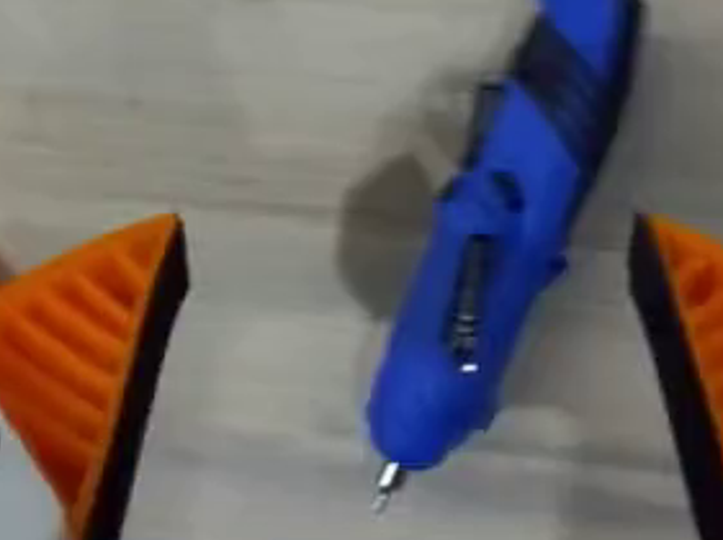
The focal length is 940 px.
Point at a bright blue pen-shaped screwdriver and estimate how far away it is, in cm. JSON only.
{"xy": [505, 204], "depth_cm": 34.8}
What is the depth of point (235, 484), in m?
0.405
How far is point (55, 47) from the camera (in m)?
0.400
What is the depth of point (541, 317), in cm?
38.8
